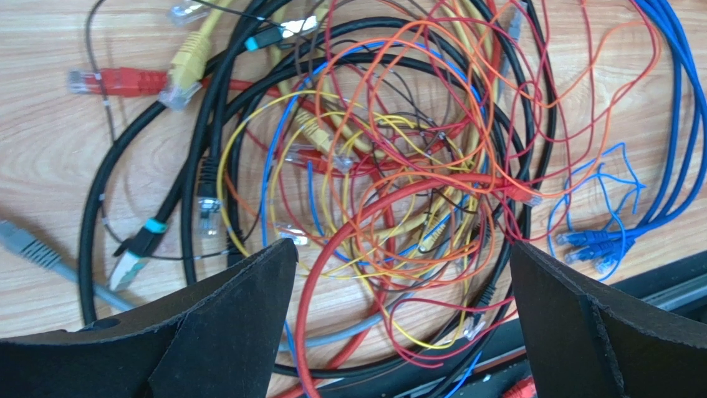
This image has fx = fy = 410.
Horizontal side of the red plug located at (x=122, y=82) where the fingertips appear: right
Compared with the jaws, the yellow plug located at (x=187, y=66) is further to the left in the image.
